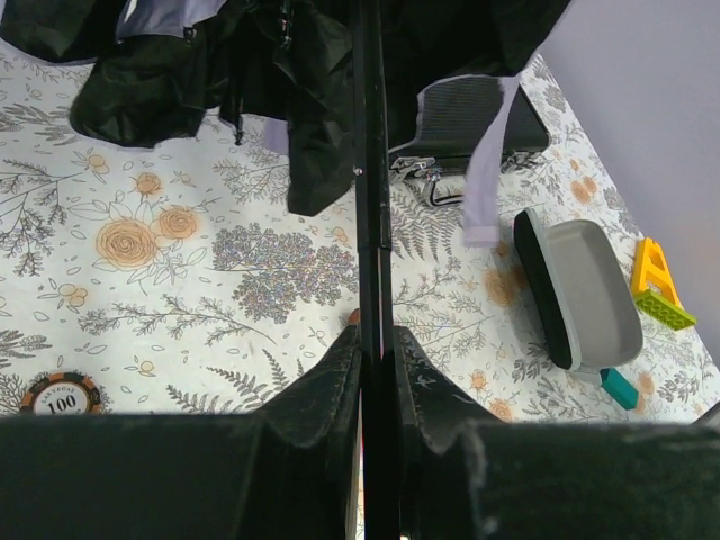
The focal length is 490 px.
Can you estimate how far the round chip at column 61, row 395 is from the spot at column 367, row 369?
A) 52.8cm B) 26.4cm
B
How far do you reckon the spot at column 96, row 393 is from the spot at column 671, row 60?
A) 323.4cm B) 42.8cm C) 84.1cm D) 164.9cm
C
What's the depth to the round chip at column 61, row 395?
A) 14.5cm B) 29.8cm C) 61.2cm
B
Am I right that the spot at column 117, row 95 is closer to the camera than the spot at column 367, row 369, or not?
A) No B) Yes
A
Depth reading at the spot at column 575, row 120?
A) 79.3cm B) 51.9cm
A
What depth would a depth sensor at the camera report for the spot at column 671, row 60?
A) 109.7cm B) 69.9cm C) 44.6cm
B
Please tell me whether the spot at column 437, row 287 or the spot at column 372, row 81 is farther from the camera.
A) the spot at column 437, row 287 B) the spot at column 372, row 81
A
